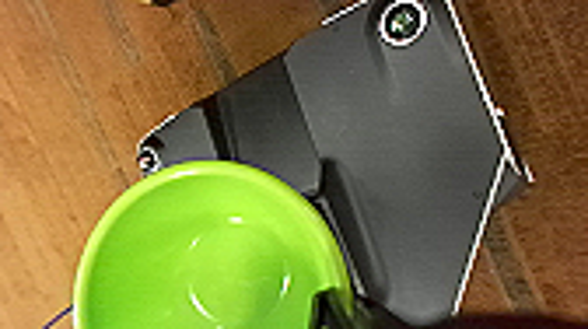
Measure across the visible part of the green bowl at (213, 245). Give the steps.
Actual size ≈ 11.8 cm
Opposite edges: (85, 245), (337, 245)
Size in pixels = 337 − 85 = 252 px
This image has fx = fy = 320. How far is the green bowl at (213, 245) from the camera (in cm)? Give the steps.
Depth = focal length × actual size / size in pixels = 320 × 11.8 / 252 = 15.0 cm
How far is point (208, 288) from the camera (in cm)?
16.3
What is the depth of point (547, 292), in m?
0.636
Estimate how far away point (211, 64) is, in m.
0.865
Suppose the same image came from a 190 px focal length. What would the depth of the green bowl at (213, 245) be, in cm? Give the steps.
Depth = focal length × actual size / size in pixels = 190 × 11.8 / 252 = 8.9 cm
